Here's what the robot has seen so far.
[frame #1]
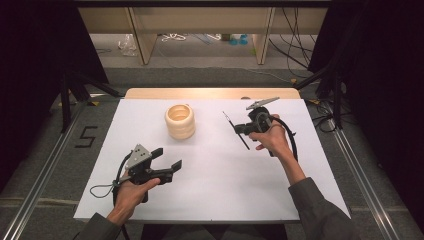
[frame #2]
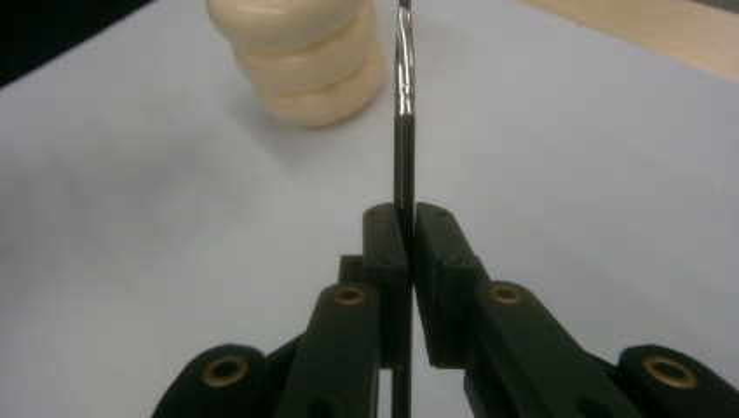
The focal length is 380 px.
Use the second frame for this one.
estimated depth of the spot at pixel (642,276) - 0.192 meters.
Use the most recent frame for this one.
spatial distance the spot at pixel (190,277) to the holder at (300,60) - 0.153 meters.
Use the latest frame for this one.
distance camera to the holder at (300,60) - 0.233 meters.
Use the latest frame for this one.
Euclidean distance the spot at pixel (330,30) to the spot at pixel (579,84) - 0.173 meters.
